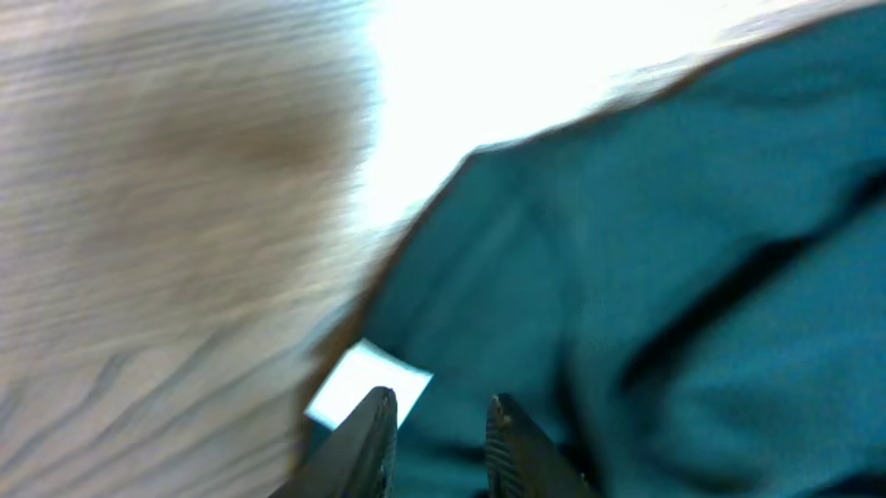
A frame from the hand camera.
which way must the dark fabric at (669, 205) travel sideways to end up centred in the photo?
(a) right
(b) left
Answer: b
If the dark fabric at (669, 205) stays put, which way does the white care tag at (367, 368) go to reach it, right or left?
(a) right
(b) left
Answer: a
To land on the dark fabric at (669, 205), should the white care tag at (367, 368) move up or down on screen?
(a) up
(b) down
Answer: a
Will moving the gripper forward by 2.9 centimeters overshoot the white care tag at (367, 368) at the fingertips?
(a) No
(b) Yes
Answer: a
